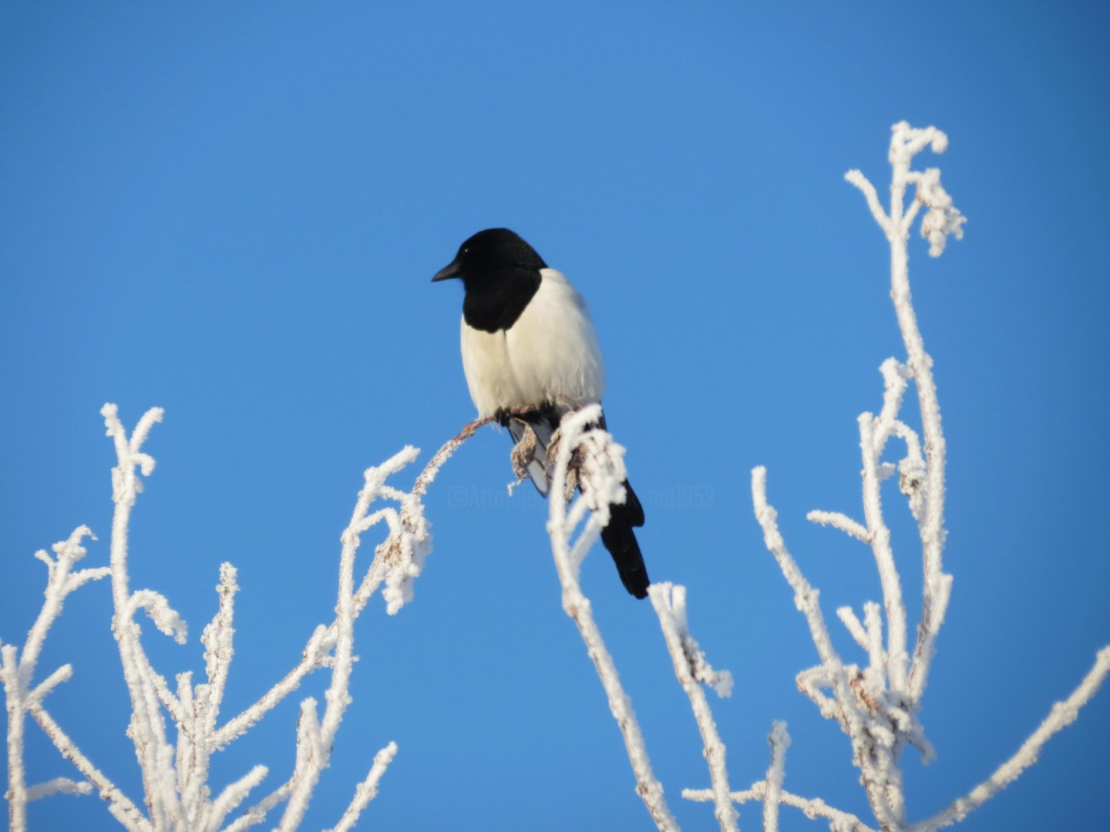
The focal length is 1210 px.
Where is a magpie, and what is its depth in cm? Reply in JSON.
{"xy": [535, 362], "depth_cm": 94.8}
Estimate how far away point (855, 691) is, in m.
0.51
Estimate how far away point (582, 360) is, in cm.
95.9
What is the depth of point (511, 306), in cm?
97.2
